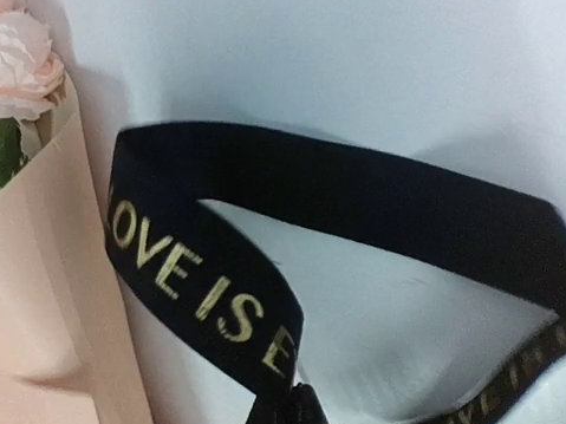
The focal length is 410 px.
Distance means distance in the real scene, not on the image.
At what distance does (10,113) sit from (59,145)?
27mm

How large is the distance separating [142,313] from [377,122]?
0.388 ft

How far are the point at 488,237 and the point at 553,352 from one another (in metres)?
0.040

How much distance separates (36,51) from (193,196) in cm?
8.3

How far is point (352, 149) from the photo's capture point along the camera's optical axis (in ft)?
0.340

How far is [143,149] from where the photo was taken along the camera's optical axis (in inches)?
4.56

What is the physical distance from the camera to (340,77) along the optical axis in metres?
0.101

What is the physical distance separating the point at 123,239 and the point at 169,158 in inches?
1.18

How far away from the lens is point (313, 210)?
0.367 ft

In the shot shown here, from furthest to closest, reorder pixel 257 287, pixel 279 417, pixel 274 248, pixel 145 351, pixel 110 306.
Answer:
pixel 145 351
pixel 110 306
pixel 274 248
pixel 257 287
pixel 279 417

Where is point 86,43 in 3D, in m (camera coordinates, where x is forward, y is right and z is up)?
(0.135, -0.076, 0.065)

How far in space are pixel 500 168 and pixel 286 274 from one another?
68 mm

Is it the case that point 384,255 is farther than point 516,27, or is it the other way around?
point 384,255

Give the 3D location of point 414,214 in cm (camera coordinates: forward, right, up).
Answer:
(9.9, 3.3, -0.1)

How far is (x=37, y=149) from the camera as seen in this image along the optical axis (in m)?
0.150

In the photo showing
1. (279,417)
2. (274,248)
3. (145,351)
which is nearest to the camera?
(279,417)

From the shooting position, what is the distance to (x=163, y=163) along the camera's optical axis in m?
0.116

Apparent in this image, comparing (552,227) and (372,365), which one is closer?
(552,227)

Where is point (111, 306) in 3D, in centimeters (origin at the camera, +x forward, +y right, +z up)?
(14.3, -6.5, -3.6)

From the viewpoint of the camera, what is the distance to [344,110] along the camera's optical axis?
0.102m

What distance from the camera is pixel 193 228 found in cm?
9.9

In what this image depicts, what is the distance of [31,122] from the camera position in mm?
144
